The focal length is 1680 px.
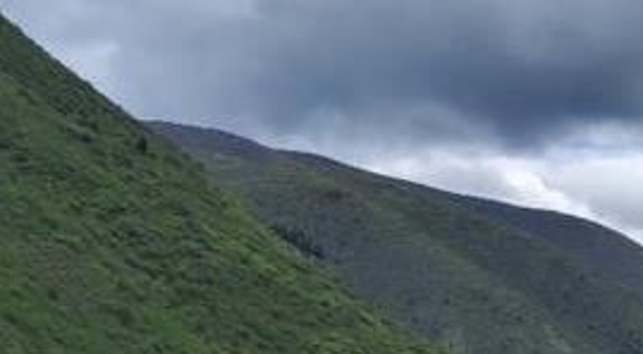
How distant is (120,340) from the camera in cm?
7045

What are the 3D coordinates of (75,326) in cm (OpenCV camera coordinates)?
(-998, 606, 6872)

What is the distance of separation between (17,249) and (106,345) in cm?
628

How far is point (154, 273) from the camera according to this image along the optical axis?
8039 centimetres

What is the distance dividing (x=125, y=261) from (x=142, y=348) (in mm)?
9272

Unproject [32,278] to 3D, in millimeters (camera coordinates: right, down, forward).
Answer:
(-11969, 4212, 70258)

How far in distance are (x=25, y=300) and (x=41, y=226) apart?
931 centimetres

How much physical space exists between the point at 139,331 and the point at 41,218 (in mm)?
8319

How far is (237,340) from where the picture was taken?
79.1m

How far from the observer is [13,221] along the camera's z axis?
74661mm

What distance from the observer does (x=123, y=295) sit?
7517 cm

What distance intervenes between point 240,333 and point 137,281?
5695 millimetres

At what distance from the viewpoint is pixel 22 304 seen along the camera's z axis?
2637 inches

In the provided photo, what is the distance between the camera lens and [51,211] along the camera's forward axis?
78743 millimetres

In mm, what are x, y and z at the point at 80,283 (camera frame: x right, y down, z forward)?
(-10447, 4612, 73375)

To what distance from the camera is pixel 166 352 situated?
72.1 meters

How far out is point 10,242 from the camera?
237 ft
